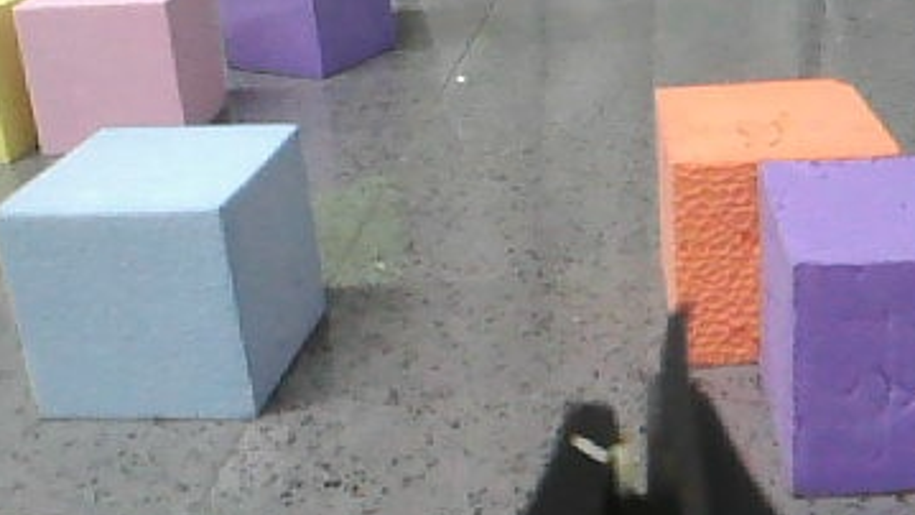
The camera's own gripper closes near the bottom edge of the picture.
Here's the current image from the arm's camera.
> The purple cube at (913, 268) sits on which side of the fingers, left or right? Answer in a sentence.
To grasp the purple cube at (913, 268), the jaws have to slide right.
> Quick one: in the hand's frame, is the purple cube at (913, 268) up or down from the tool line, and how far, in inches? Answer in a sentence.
In gripper coordinates, the vertical correction needed to align with the purple cube at (913, 268) is 2 in down.
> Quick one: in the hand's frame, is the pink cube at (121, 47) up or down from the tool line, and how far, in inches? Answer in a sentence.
In gripper coordinates, the vertical correction needed to align with the pink cube at (121, 47) is 3 in down.
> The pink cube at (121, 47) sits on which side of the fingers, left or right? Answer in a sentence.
To grasp the pink cube at (121, 47), the jaws have to slide left.
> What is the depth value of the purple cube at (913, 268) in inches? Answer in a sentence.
Relative to the camera, the purple cube at (913, 268) sits at a depth of 10 in.
